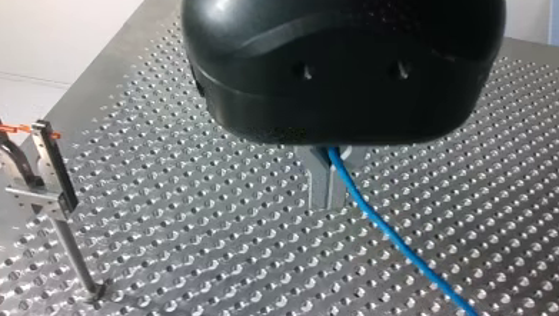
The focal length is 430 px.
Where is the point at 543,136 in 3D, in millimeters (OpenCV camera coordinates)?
(309, -25, 501)

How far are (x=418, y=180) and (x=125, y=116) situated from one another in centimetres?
31.4

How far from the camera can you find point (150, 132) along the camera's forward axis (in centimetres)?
45.6

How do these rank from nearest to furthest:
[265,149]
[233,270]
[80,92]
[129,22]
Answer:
[233,270], [265,149], [80,92], [129,22]

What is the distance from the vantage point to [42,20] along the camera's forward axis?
4.455 ft

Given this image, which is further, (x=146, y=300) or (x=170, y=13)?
(x=170, y=13)

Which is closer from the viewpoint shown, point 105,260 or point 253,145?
point 105,260

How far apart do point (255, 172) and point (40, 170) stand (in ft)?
0.739

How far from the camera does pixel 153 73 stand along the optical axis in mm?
529

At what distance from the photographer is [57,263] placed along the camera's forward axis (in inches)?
13.51

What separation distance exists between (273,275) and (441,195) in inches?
7.49

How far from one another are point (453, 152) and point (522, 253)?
131mm

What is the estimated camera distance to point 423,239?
0.386 m

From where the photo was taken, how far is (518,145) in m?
0.488

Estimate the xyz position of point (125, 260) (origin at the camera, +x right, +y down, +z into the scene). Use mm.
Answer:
(-124, 83, 351)

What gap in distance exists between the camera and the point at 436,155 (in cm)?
46.8

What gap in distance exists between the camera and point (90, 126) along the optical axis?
0.456 m

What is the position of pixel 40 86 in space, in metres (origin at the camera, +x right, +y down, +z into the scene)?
(-0.823, -0.246, 1.543)

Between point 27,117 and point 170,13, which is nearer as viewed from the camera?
point 170,13

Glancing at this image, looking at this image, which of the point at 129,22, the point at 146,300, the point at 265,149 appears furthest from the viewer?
the point at 129,22

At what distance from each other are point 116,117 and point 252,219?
193 mm

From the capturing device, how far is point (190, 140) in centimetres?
45.3

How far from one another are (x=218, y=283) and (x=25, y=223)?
0.170m
